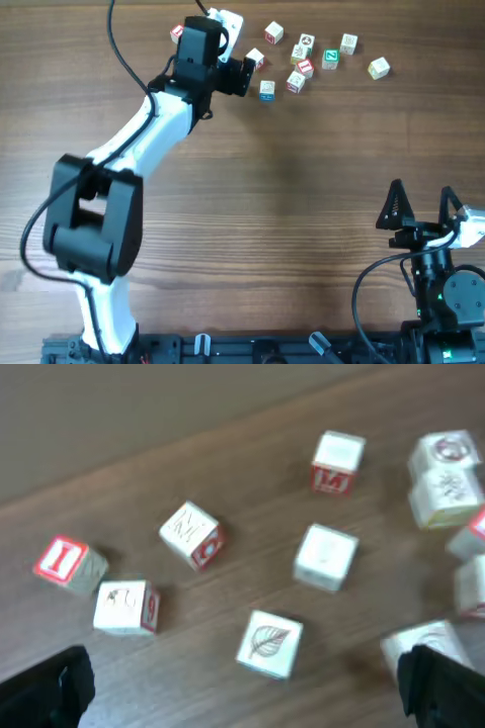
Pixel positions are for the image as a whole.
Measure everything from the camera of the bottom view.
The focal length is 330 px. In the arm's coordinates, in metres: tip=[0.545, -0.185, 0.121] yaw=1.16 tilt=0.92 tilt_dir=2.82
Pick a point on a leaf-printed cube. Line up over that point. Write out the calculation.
Leaf-printed cube: at (269, 644)
Spot straight below the gripper: (272, 688)
Offset right in the picture: about 0.000 m
Offset up in the picture: about 0.022 m
Picture right, in the arm's axes = (cos(yaw), sin(yaw)) = (cos(1.16), sin(1.16)) = (0.399, 0.917)
Picture up, in the arm's axes = (-sin(yaw), cos(yaw)) = (-0.917, 0.399)
Move = offset right * picture right + offset up * picture up = 0.000 * (0.399, 0.917) + 0.022 * (-0.917, 0.399) = (-0.020, 0.009) m
Goal = tip + move = (0.545, -0.185) + (-0.020, 0.009) = (0.525, -0.176) m
Length of the move = sqrt((-0.020)^2 + 0.009^2) = 0.022 m
Lined up before moving (within 0.02 m)? 0.022 >= 0.02, so no
